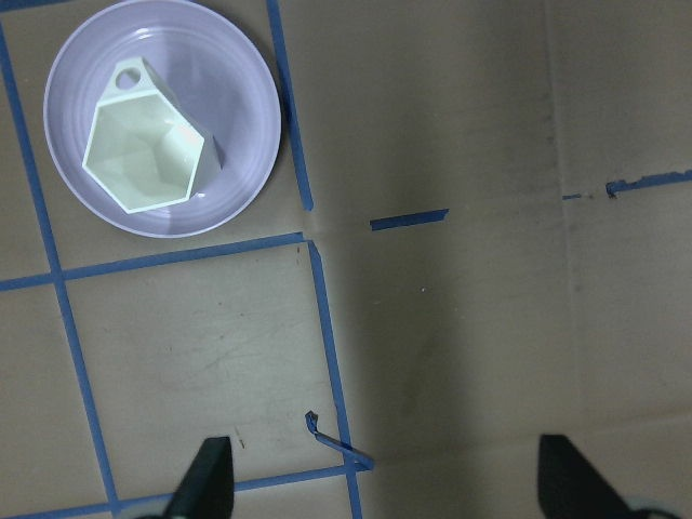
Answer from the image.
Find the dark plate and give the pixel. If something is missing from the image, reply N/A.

N/A

